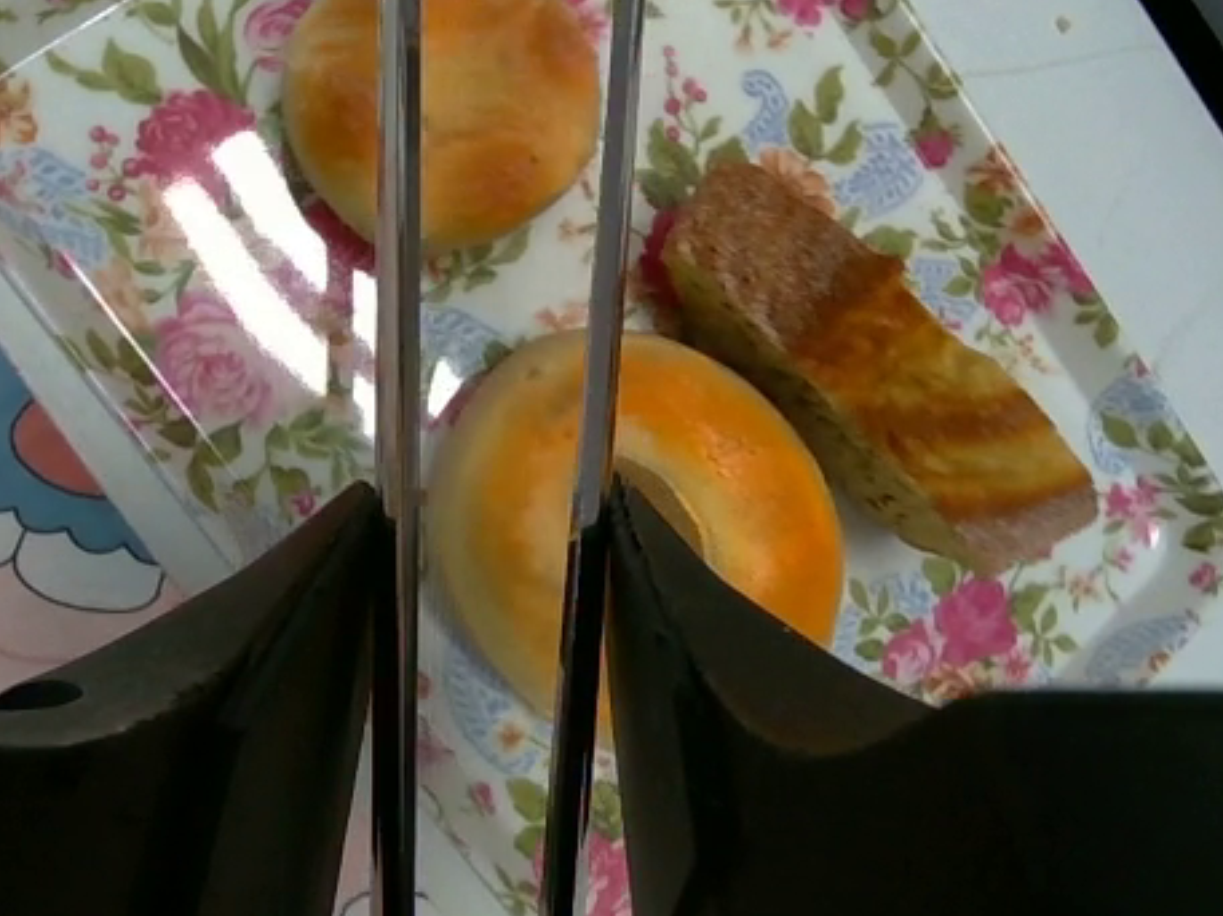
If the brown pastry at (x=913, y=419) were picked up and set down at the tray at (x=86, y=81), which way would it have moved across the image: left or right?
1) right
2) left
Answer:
2
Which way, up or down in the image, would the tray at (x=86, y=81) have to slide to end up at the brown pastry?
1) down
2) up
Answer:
1
